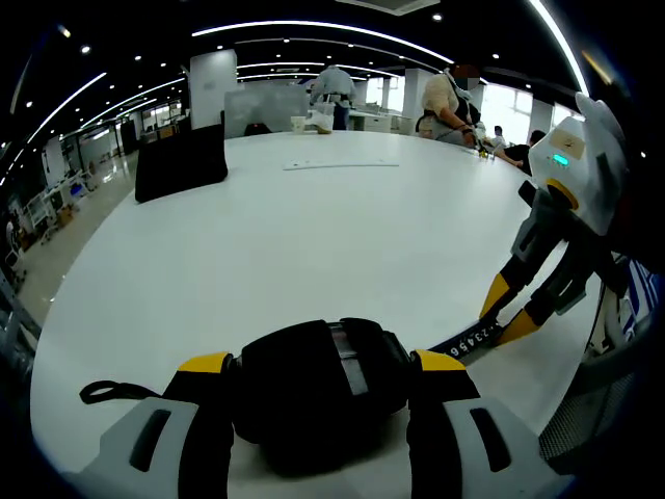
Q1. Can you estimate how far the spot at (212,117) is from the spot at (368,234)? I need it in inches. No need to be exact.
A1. approximately 177in

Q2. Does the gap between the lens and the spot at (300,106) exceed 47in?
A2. no

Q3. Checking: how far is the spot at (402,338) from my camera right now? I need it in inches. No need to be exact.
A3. approximately 7in

